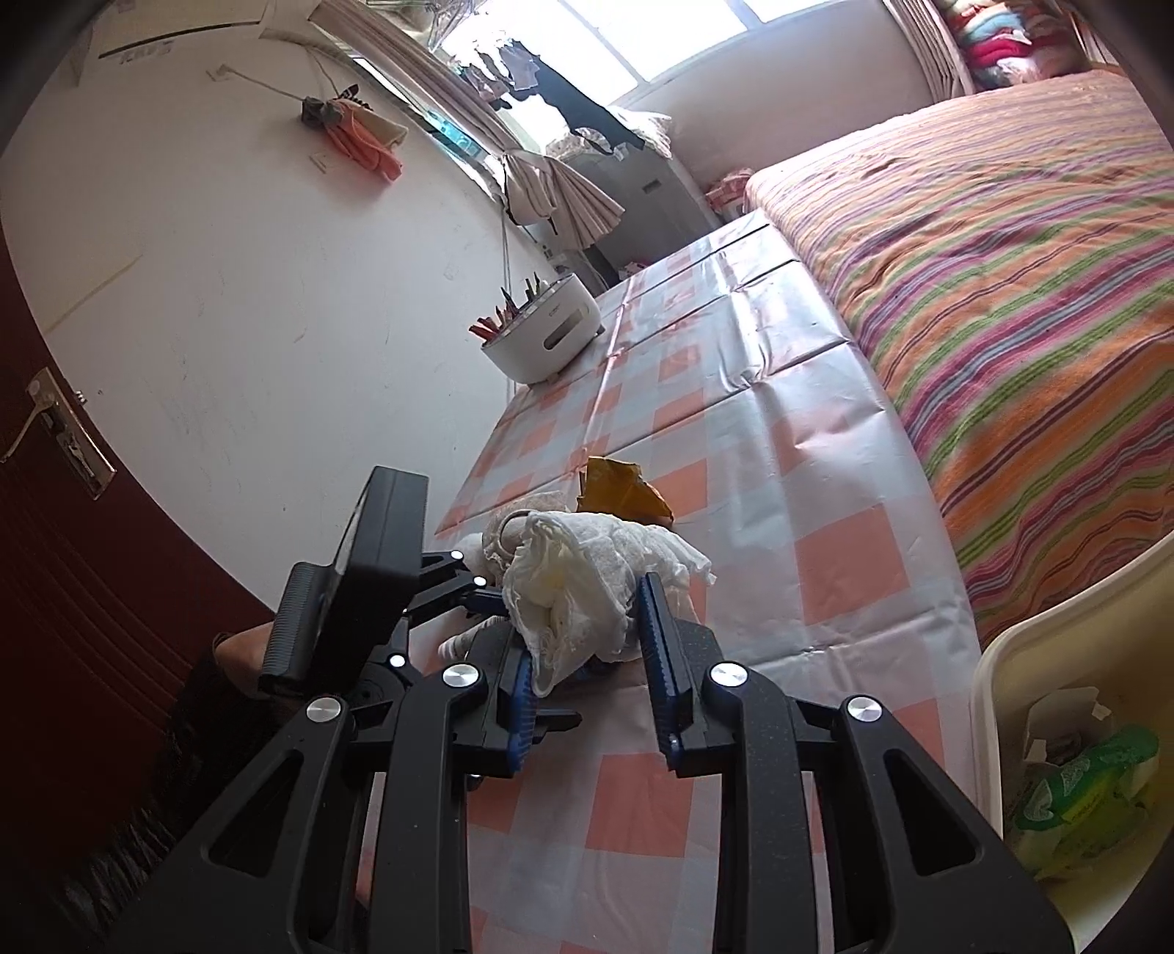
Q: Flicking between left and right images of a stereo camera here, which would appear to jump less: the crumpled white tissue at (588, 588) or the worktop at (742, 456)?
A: The worktop
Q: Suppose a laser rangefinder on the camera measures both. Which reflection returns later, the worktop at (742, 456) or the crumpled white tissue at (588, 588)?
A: The worktop
